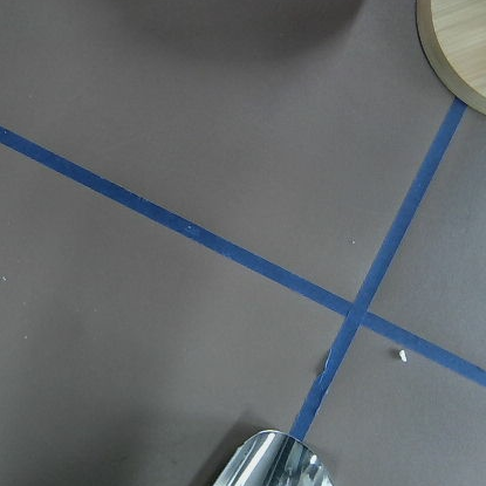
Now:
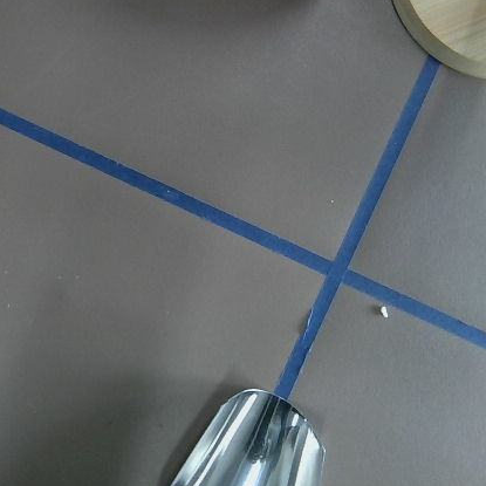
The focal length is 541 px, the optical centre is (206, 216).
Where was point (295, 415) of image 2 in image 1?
[312, 457]
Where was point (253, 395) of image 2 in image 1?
[270, 435]
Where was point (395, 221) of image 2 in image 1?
[416, 264]
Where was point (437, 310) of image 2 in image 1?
[456, 356]
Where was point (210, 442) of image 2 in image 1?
[228, 480]
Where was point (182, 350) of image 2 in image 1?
[198, 388]
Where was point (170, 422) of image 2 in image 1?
[184, 459]
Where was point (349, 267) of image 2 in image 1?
[369, 309]
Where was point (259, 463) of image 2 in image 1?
out of view
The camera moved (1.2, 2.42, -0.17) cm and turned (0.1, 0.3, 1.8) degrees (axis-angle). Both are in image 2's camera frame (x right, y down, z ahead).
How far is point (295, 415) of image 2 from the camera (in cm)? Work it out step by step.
Same point in image 1: (312, 457)
Lens distortion: small
With the camera's turn undone = (312, 457) rotated by (-0.1, -0.3, -1.8) degrees = (317, 454)
Shift in y = 454 − 415 = 39 px
Pixels from centre = 454 − 216 = 238 px
Depth = (focal length × move down − pixels from centre × move ahead) / shift = (541 × 2.42 − 238 × (-0.17)) / 39 = (1309.22 − (-40.46)) / 39 = 1349.68 / 39 = 34.6 cm
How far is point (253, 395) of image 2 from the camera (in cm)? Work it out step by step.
Same point in image 1: (270, 435)
Lens distortion: small
With the camera's turn undone = (270, 435) rotated by (-0.1, -0.3, -1.8) degrees = (274, 434)
Shift in y = 434 − 395 = 39 px
Pixels from centre = 434 − 216 = 218 px
Depth = (focal length × move down − pixels from centre × move ahead) / shift = (541 × 2.42 − 218 × (-0.17)) / 39 = (1309.22 − (-37.06)) / 39 = 1346.28 / 39 = 34.5 cm
